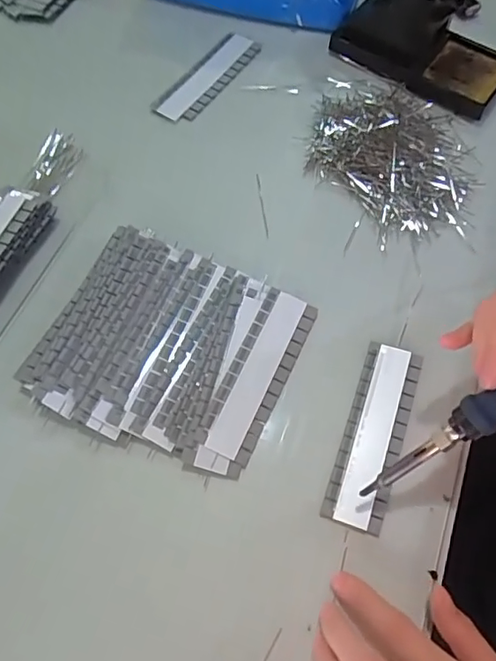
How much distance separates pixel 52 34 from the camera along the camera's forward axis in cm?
51.8

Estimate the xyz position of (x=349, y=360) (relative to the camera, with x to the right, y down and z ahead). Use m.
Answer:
(0.073, 0.022, 0.382)

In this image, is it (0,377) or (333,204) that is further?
(333,204)

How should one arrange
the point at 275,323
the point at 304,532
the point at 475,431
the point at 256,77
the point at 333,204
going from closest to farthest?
the point at 475,431 < the point at 304,532 < the point at 275,323 < the point at 333,204 < the point at 256,77

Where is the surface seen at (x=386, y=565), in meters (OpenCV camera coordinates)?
(0.085, 0.144, 0.327)

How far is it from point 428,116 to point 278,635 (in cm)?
42.6

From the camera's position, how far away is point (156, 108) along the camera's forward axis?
480mm

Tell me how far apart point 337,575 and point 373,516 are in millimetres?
43

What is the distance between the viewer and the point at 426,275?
411mm

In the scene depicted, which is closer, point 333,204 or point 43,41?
point 333,204

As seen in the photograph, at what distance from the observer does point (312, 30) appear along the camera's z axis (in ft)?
1.730

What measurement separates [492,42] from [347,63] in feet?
0.615

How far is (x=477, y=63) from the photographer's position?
0.492m

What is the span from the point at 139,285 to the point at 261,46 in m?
0.289

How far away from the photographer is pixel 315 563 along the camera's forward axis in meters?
0.326

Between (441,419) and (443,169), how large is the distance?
8.66 inches

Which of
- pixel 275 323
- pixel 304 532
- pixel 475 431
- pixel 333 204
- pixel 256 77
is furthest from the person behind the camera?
pixel 256 77

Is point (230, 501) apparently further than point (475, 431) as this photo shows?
Yes

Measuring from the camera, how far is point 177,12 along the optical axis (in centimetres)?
53.5

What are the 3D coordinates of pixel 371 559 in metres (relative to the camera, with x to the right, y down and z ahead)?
(0.076, 0.141, 0.329)

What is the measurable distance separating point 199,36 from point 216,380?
1.196 ft

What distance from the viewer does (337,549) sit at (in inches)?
12.95

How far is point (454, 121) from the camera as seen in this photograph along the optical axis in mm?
478
